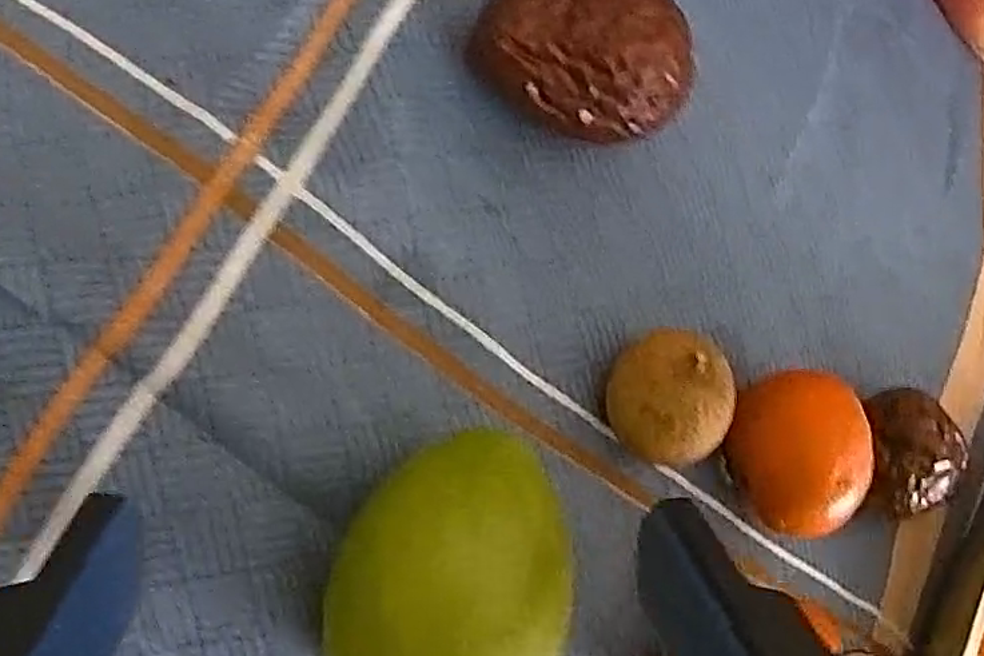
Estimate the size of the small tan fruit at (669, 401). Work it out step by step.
Real size: about 2.6 cm
Endpoints: (662, 464), (678, 329)
Apparent size = sqrt((678 - 662)^2 + (464 - 329)^2) = 136 px
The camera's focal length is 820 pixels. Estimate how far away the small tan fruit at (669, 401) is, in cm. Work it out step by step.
Depth = focal length * real size / apparent size = 820 * 2.6 / 136 = 15.7 cm
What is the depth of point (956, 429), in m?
0.17
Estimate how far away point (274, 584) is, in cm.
12.8
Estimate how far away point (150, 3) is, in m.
0.14
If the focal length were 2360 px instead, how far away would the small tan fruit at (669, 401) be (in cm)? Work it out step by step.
Depth = focal length * real size / apparent size = 2360 * 2.6 / 136 = 45.1 cm
